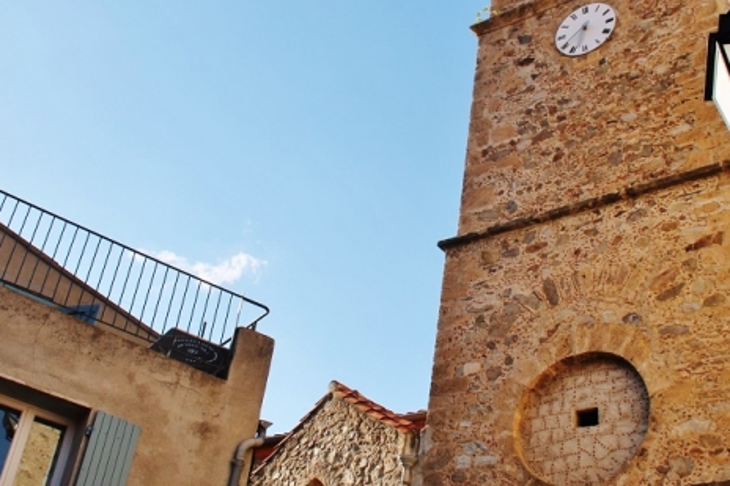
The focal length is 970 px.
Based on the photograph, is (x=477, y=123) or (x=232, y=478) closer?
(x=232, y=478)

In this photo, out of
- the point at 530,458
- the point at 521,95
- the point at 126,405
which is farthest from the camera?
the point at 521,95

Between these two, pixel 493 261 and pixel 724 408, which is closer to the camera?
pixel 724 408

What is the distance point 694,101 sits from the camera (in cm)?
977

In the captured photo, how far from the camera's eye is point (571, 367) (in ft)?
29.9

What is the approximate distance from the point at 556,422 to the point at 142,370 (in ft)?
12.3

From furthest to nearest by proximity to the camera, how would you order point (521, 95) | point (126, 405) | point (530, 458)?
point (521, 95) → point (530, 458) → point (126, 405)

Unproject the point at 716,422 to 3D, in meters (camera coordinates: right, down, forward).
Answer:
(2.89, 1.48, 7.84)

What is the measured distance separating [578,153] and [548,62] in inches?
66.3

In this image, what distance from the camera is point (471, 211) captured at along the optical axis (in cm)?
1094

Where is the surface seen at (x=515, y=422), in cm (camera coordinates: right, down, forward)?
(141, 167, 906)

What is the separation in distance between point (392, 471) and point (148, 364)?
168 inches

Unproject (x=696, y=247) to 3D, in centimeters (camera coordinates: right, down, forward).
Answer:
(307, 5, 880)

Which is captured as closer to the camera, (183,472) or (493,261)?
(183,472)

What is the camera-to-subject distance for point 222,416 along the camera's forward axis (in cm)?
809

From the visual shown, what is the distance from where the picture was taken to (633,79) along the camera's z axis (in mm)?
10516

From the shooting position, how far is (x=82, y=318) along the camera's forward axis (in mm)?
7737

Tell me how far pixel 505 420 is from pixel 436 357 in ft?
3.96

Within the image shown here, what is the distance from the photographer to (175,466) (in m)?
7.65

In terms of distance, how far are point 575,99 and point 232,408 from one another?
5330 mm

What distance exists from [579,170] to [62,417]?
5.73 metres

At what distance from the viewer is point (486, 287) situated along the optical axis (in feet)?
33.2

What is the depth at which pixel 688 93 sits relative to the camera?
32.5 feet
